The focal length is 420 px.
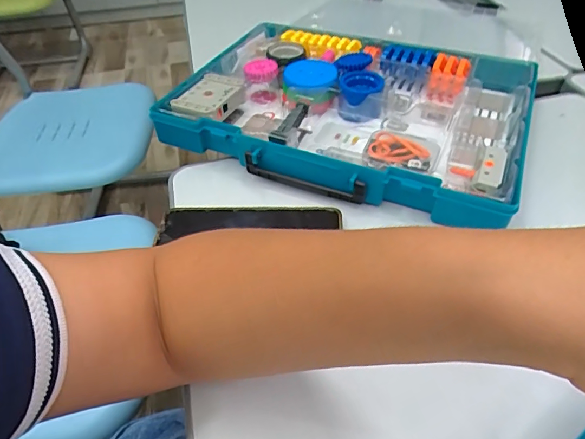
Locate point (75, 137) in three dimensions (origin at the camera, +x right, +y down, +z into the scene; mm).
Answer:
(-510, -193, 995)

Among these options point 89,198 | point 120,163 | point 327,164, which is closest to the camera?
point 327,164

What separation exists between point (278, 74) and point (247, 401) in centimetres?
34.6

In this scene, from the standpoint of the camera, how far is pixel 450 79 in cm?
45.7

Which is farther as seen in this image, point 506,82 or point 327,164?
point 506,82

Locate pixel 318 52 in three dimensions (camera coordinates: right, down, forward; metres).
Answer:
(0.030, -0.195, 0.493)

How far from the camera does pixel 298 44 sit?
0.50m

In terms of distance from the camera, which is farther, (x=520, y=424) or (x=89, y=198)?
(x=89, y=198)

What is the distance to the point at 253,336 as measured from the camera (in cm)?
20.9

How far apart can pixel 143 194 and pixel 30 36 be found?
3.249 ft

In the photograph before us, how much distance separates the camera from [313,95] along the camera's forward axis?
0.44 m

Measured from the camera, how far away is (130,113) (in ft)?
3.17

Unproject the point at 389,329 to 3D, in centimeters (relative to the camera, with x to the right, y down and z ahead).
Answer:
(3.5, 4.0, 15.4)

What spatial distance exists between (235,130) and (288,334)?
9.97 inches

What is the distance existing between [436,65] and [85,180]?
28.82 inches

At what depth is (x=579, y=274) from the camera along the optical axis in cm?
10.4

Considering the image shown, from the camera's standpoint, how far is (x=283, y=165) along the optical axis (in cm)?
39.9

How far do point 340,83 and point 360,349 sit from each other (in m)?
0.34

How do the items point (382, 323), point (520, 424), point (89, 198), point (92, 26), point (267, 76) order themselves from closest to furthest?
point (382, 323), point (520, 424), point (267, 76), point (89, 198), point (92, 26)

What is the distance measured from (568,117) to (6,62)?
1.19m

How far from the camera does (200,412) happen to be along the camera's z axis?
27.5cm

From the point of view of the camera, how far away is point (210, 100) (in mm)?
436

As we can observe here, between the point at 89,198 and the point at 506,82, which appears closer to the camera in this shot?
the point at 506,82
